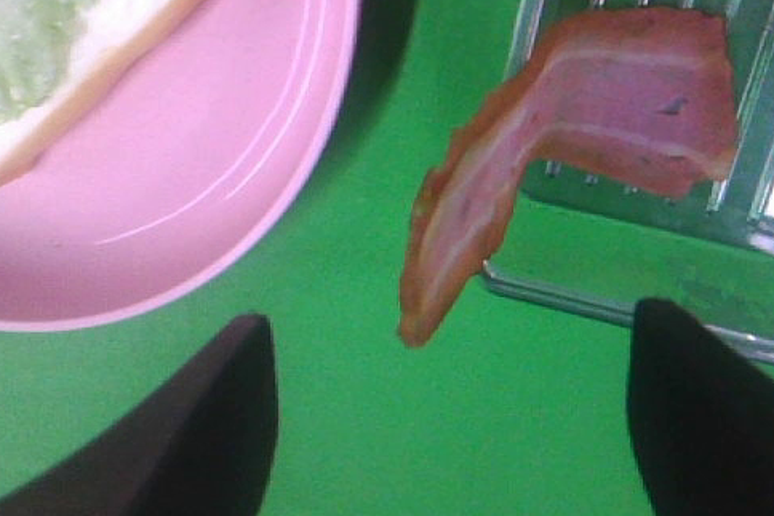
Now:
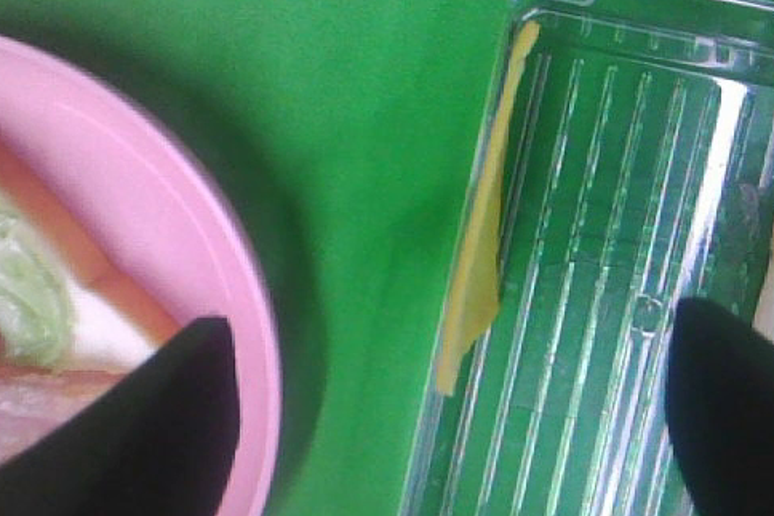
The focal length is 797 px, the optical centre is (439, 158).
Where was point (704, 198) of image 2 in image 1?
out of view
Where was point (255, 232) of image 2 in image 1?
out of view
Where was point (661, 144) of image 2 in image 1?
out of view
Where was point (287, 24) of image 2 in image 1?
out of view
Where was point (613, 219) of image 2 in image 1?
out of view
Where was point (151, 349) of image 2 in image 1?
out of view
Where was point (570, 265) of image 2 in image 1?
out of view
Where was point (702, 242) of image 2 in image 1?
out of view
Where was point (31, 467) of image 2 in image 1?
on the gripper
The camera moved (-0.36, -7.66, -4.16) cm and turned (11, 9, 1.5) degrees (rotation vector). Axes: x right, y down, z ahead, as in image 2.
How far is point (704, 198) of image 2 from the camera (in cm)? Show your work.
Match in image 1: out of view, so can't triangulate
Depth ≈ 25.6 cm
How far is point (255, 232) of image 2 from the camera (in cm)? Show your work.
Match in image 1: out of view, so can't triangulate
Depth ≈ 25.5 cm
